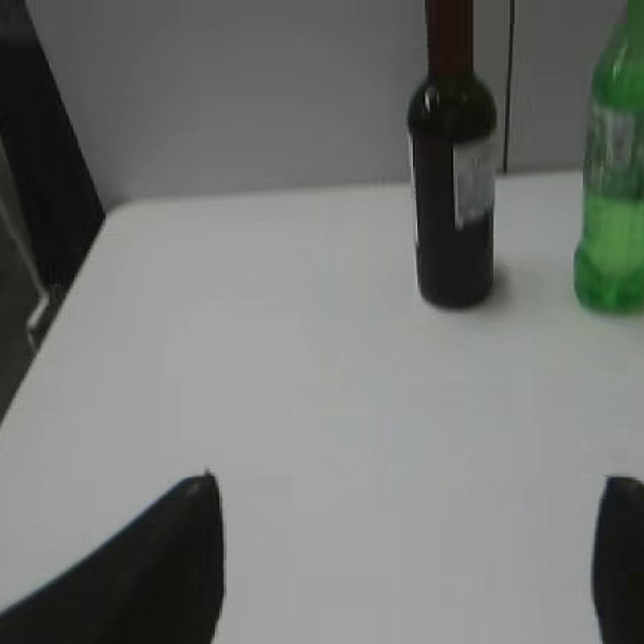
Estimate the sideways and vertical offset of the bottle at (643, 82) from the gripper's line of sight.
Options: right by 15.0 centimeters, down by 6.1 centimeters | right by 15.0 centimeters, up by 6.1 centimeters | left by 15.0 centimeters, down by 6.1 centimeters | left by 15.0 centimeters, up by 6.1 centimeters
right by 15.0 centimeters, up by 6.1 centimeters
